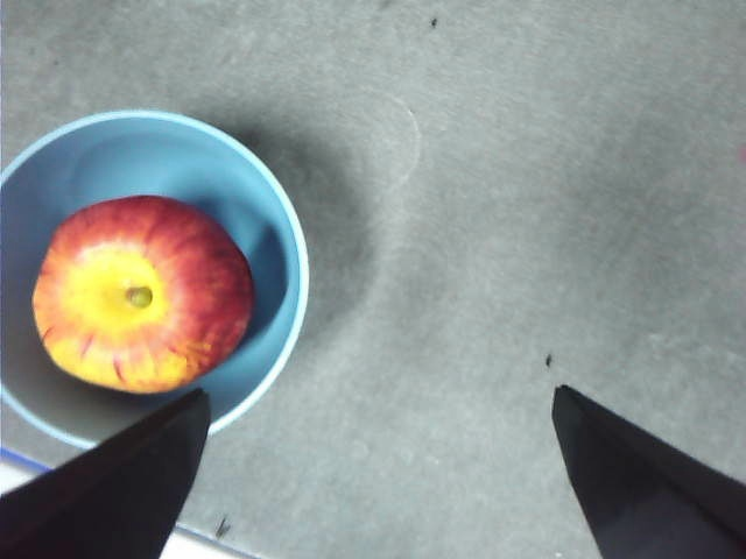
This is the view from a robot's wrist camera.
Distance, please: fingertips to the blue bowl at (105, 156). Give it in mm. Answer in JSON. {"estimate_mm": 157}
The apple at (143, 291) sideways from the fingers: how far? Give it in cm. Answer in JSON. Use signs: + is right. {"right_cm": -8.1}
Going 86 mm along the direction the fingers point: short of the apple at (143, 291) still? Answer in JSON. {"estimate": false}
